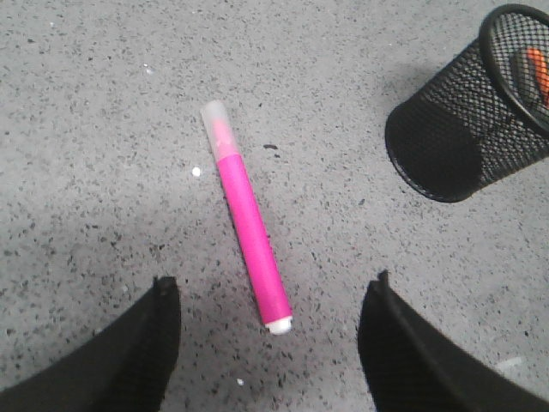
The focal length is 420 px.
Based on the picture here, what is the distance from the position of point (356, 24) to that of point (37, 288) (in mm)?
282

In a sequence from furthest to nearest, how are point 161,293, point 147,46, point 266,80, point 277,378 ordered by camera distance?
point 266,80 → point 147,46 → point 277,378 → point 161,293

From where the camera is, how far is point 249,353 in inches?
8.49

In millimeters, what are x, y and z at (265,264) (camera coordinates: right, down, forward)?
(-5, 40, 221)

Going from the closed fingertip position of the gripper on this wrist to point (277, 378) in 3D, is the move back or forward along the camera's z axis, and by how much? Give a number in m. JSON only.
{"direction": "forward", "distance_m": 0.100}

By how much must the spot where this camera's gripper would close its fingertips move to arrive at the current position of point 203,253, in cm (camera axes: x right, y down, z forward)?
(-3.8, 0.2, 11.0)

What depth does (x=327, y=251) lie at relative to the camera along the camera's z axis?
25.2cm

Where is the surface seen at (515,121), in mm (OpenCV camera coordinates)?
(123, -34, 218)

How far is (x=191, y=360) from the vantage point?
20.5cm

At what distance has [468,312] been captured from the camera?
0.886 feet

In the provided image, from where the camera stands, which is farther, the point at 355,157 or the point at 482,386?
the point at 355,157

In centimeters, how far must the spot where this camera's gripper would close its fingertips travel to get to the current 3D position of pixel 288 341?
11.9

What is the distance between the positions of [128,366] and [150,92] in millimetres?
203

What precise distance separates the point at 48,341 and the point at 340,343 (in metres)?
0.145

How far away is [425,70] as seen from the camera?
1.117 feet

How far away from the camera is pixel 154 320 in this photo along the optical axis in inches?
3.47

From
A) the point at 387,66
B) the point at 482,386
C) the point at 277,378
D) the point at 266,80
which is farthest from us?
the point at 387,66

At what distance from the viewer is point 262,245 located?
0.225 meters

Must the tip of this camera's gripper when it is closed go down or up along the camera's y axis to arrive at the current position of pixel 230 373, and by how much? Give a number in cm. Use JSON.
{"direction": "down", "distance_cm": 5.8}

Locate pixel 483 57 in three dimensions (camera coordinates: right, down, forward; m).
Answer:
(0.107, -0.067, 0.219)

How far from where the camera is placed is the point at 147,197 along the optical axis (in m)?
0.226

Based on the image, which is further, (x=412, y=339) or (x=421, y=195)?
(x=421, y=195)

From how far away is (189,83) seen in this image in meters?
0.261

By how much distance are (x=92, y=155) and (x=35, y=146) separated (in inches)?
1.05

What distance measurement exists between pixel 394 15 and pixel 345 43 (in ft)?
0.213

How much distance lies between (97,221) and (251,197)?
0.261 ft
